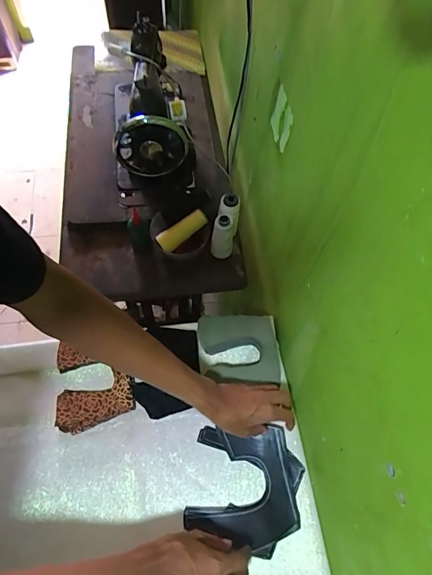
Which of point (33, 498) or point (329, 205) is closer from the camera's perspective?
point (329, 205)

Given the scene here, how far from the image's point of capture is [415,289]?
314 millimetres

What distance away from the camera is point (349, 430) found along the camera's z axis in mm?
472

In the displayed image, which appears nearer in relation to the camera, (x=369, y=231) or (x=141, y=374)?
(x=369, y=231)

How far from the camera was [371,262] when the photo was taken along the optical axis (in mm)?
383

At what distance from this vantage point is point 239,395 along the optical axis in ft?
1.848

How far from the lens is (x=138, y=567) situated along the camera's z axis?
1.498 ft

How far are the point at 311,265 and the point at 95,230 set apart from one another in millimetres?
488

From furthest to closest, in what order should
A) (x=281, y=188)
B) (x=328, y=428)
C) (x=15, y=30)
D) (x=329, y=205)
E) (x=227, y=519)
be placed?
(x=15, y=30) → (x=281, y=188) → (x=227, y=519) → (x=328, y=428) → (x=329, y=205)

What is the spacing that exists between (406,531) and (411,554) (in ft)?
0.064

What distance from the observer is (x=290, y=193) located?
2.216 feet

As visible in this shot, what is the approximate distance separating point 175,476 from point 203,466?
50 mm

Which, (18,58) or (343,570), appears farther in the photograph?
(18,58)

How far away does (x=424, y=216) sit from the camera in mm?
293

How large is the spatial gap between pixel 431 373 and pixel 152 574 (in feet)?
1.355

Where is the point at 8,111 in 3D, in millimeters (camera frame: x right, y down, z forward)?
(-1076, -911, 1977)

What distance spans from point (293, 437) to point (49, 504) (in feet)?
1.337

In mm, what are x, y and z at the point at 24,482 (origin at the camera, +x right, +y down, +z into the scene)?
(-307, 312, 609)

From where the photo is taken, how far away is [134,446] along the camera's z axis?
0.647 metres

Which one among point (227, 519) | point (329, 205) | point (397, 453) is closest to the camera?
point (397, 453)

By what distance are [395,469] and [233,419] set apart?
23.6cm

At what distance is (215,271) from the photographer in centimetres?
80.1

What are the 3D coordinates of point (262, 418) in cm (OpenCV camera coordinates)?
(6.8, 19.3, 56.2)
